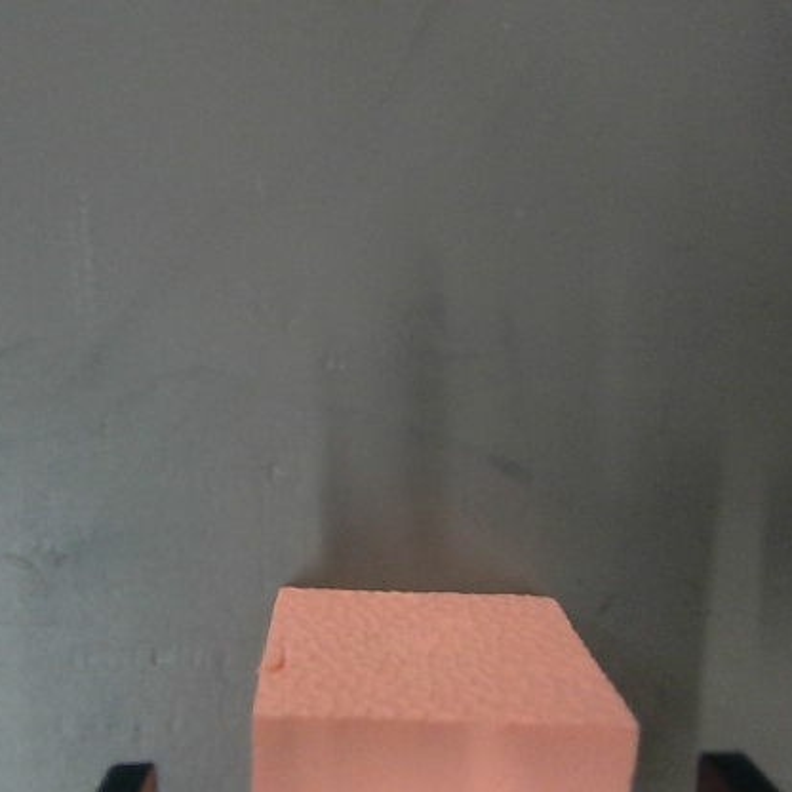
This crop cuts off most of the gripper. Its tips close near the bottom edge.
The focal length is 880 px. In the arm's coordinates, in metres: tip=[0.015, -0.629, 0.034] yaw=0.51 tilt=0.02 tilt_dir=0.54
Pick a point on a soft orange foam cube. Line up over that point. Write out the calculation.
Soft orange foam cube: pixel (448, 737)
Spot straight below the gripper: (421, 778)
Offset right in the image ≈ 0.003 m
Offset up in the image ≈ 0.019 m
Image right, in the arm's axes = (cos(yaw), sin(yaw)) = (cos(0.51), sin(0.51)) = (0.873, 0.488)
Image up, in the arm's axes = (-sin(yaw), cos(yaw)) = (-0.488, 0.873)
Move = offset right × image right + offset up × image up = 0.003 × (0.873, 0.488) + 0.019 × (-0.488, 0.873) = (-0.007, 0.018) m
New position = tip + move = (0.015, -0.629) + (-0.007, 0.018) = (0.008, -0.611) m
Length of the move = √((-0.007)² + 0.018²) = 0.019 m
Lined up before moving (within 0.02 m)? 0.019 < 0.02, so yes
